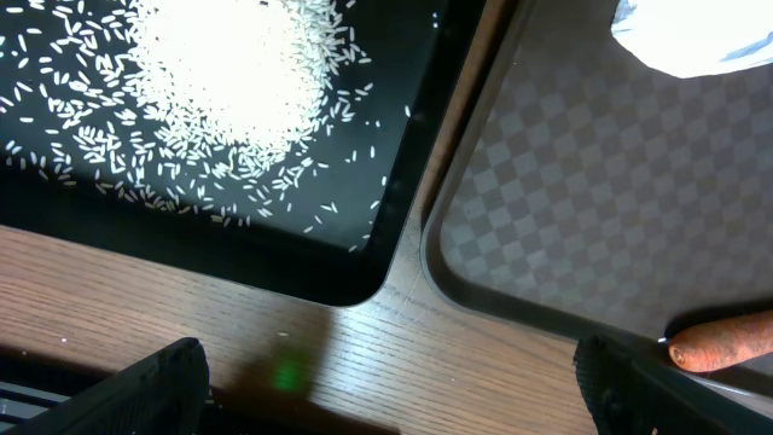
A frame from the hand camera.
Operator: If the end effector wanted to touch the black tray @ column 414, row 34, how should it shift along each of its own axes? Answer in inches.
Robot: 0.5 inches to the right, 2.7 inches up, 6.0 inches forward.
